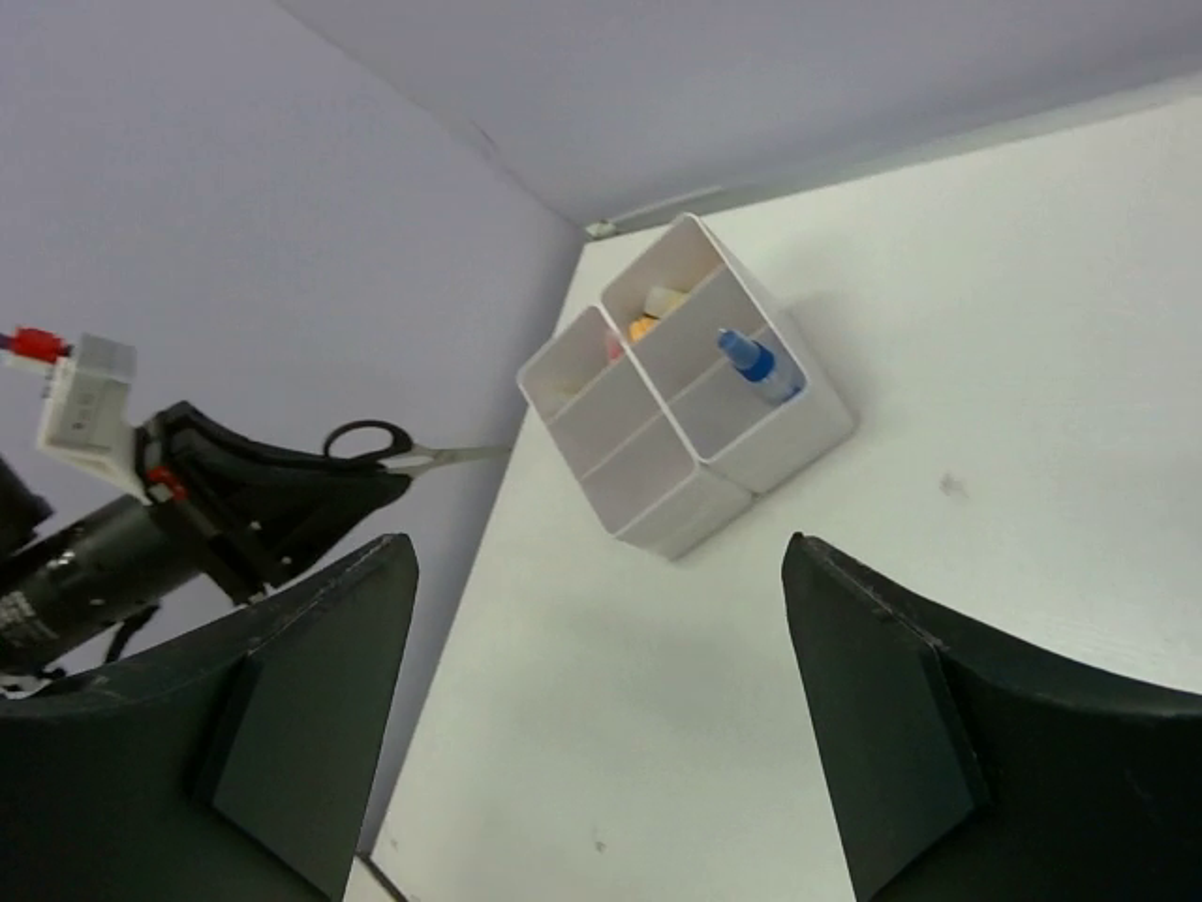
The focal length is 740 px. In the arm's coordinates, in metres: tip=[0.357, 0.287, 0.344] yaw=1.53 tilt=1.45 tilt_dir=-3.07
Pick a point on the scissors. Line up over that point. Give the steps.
Scissors: pixel (406, 459)
Spot straight below the gripper: (1081, 754)
Error right in the picture ≈ -0.257 m
Error up in the picture ≈ 0.170 m
Picture right, in the arm's axes = (cos(yaw), sin(yaw)) = (cos(1.53), sin(1.53)) = (0.041, 0.999)
Picture up, in the arm's axes = (-sin(yaw), cos(yaw)) = (-0.999, 0.041)
Move = error right * picture right + error up * picture up = -0.257 * (0.041, 0.999) + 0.170 * (-0.999, 0.041) = (-0.180, -0.250) m
New position = tip + move = (0.357, 0.287) + (-0.180, -0.250) = (0.177, 0.037) m
Length of the move = sqrt((-0.180)^2 + (-0.250)^2) = 0.308 m
Lined up before the move (within 0.02 m)? 0.308 >= 0.02, so no
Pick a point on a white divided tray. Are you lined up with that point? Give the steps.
White divided tray: pixel (669, 442)
Spot straight below the gripper: (1081, 754)
Error right in the picture ≈ -0.190 m
Error up in the picture ≈ 0.231 m
Picture right, in the arm's axes = (cos(yaw), sin(yaw)) = (cos(1.53), sin(1.53)) = (0.041, 0.999)
Picture up, in the arm's axes = (-sin(yaw), cos(yaw)) = (-0.999, 0.041)
Move = error right * picture right + error up * picture up = -0.190 * (0.041, 0.999) + 0.231 * (-0.999, 0.041) = (-0.239, -0.180) m
New position = tip + move = (0.357, 0.287) + (-0.239, -0.180) = (0.118, 0.107) m
Length of the move = sqrt((-0.239)^2 + (-0.180)^2) = 0.299 m
Lined up (within 0.02 m)? 0.299 >= 0.02, so no
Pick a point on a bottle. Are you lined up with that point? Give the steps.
Bottle: pixel (774, 376)
Spot straight below the gripper: (1081, 754)
Error right in the picture ≈ -0.085 m
Error up in the picture ≈ 0.226 m
Picture right, in the arm's axes = (cos(yaw), sin(yaw)) = (cos(1.53), sin(1.53)) = (0.041, 0.999)
Picture up, in the arm's axes = (-sin(yaw), cos(yaw)) = (-0.999, 0.041)
Move = error right * picture right + error up * picture up = -0.085 * (0.041, 0.999) + 0.226 * (-0.999, 0.041) = (-0.229, -0.076) m
New position = tip + move = (0.357, 0.287) + (-0.229, -0.076) = (0.128, 0.211) m
Length of the move = sqrt((-0.229)^2 + (-0.076)^2) = 0.241 m
Lined up (within 0.02 m)? 0.241 >= 0.02, so no
